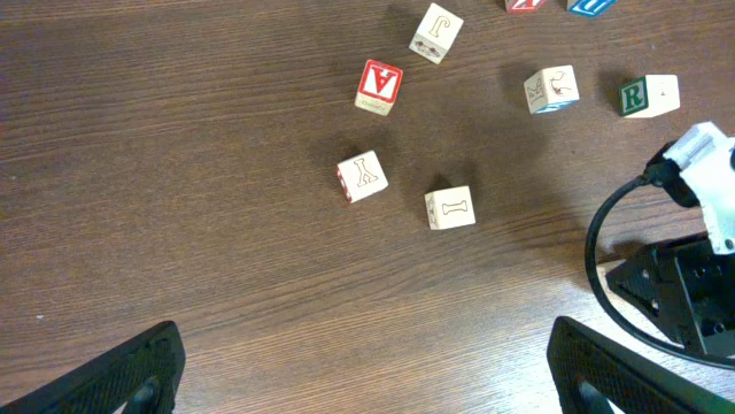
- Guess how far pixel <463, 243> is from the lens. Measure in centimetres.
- 32.4 centimetres, roughly.
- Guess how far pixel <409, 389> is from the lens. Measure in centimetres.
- Pixel <409, 389> sits about 30.9 centimetres away.
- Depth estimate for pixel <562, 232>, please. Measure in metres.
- 0.337 metres or so.
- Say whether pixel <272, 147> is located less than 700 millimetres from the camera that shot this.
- yes
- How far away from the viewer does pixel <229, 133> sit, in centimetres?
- It's roughly 30.6 centimetres from the lens.
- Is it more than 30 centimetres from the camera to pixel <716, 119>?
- yes
